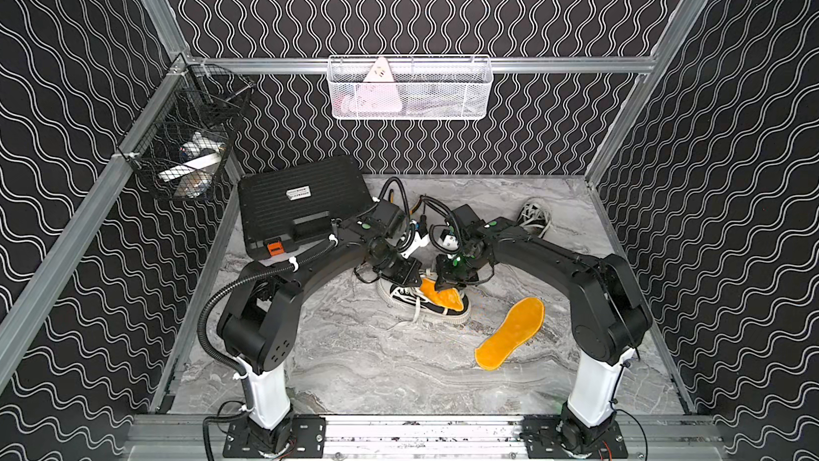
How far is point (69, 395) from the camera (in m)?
0.62
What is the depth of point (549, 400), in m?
0.81
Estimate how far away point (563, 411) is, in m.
0.69
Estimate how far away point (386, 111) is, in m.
0.92
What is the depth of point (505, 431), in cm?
77.1
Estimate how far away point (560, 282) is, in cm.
54.5
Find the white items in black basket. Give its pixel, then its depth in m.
(193, 178), 0.839 m
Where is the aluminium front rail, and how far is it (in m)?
(164, 441), 0.762 m
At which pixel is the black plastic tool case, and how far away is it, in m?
(280, 209), 1.057 m
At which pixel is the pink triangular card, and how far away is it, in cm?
(370, 98), 89.6 cm
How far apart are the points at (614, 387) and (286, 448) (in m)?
0.61
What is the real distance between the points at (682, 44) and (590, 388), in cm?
83.0
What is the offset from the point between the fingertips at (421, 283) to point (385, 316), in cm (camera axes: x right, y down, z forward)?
-8.6, 9.0, 5.3
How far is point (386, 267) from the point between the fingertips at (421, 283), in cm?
13.9
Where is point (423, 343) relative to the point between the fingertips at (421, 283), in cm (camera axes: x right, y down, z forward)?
0.5, 14.4, 0.9
